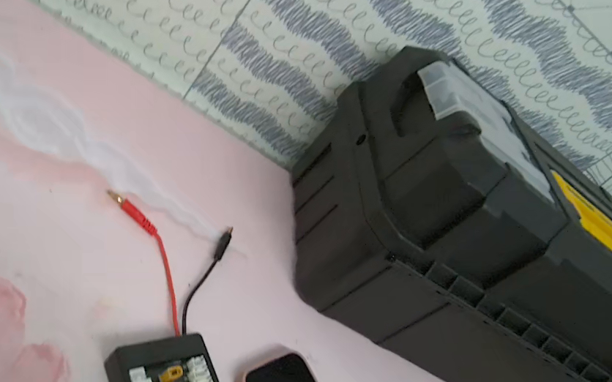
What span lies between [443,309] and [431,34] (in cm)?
25.4

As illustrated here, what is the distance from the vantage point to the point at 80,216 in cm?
32.8

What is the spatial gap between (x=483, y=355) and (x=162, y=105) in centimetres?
37.6

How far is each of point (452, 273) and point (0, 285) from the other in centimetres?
32.5

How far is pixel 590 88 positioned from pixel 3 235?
1.909 feet

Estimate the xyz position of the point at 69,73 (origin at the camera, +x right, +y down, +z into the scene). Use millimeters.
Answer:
(-211, -99, 418)

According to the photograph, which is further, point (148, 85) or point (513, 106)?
point (513, 106)

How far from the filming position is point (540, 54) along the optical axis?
0.571 meters

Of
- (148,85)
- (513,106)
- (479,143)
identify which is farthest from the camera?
(513,106)

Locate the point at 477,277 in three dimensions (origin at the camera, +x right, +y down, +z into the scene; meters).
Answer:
(0.127, 0.066, 0.418)

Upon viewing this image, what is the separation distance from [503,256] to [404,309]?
85mm

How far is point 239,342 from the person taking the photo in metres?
0.363

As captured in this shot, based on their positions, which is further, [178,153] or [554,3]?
[554,3]

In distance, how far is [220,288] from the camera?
0.383 m

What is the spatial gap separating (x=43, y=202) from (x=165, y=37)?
23.9cm

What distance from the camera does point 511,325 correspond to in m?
0.446

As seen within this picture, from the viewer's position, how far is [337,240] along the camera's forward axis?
0.421 m

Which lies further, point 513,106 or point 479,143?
point 513,106

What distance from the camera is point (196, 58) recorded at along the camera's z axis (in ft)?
1.679

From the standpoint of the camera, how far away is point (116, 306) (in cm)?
30.4

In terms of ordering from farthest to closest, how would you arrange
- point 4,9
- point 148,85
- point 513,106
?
point 513,106
point 148,85
point 4,9

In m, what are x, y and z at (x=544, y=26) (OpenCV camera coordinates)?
(0.215, -0.141, 0.555)

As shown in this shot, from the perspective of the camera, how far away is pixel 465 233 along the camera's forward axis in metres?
0.390
